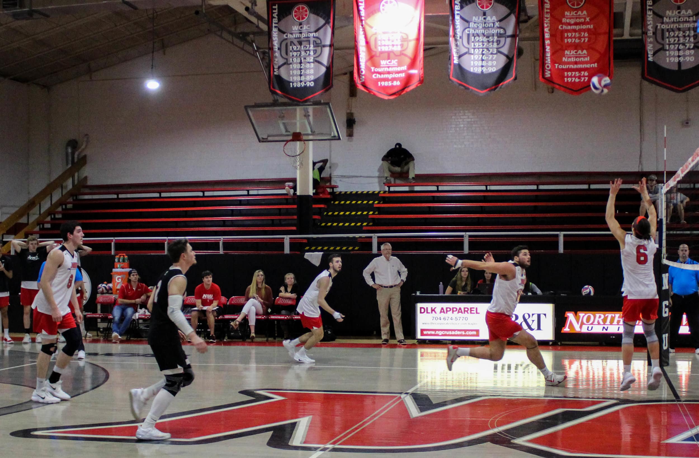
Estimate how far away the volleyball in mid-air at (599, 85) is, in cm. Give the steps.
Edge pixels: (590, 84), (611, 84)
True span: about 27.0 cm
Apparent span = 611 - 590 = 21 px
Focal length: about 690 px
Distance = focal length * true span / apparent span = 690 * 27.0 / 21 = 887.1 cm
